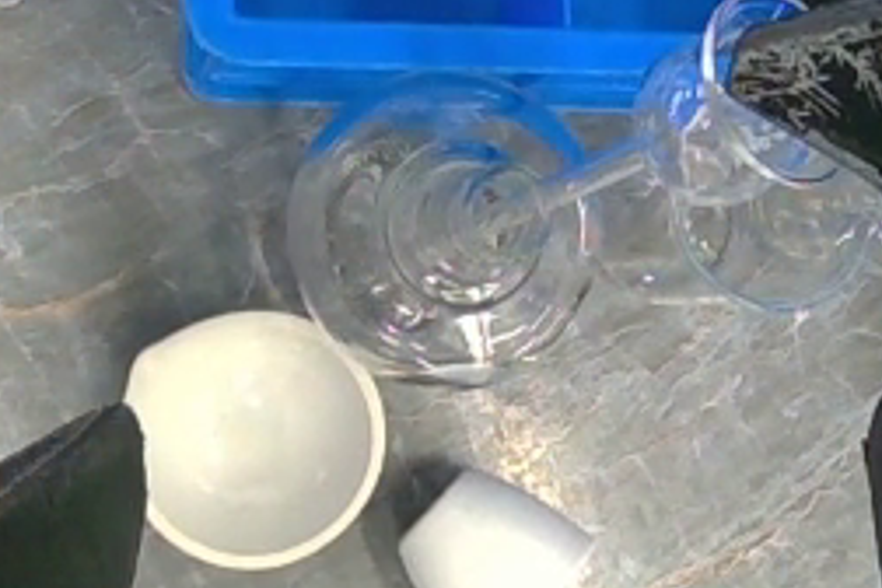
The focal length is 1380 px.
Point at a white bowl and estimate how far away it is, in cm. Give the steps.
Position in the image: (264, 421)
Endpoints: (238, 313), (284, 564)
Span in pixels = √((284 - 238)² + (564 - 313)²) = 255 px
True span ≈ 6.4 cm
Distance = focal length × true span / span in pixels = 1380 × 6.4 / 255 = 34.6 cm
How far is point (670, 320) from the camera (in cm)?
40.2
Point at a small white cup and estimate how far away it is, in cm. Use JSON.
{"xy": [495, 558], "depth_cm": 34.6}
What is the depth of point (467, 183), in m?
0.32
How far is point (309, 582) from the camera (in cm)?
36.8
